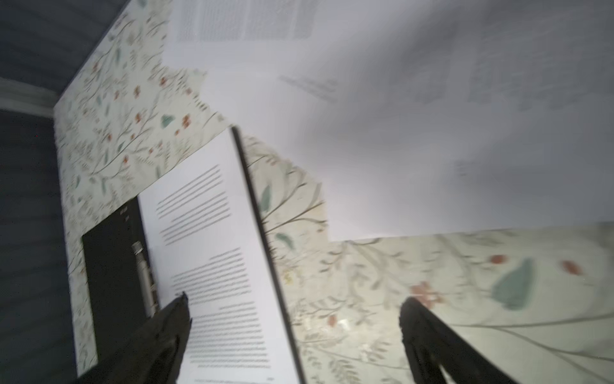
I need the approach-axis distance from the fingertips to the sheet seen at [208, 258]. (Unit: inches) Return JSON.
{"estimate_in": 5.5}
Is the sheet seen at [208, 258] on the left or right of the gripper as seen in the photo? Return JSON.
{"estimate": "left"}
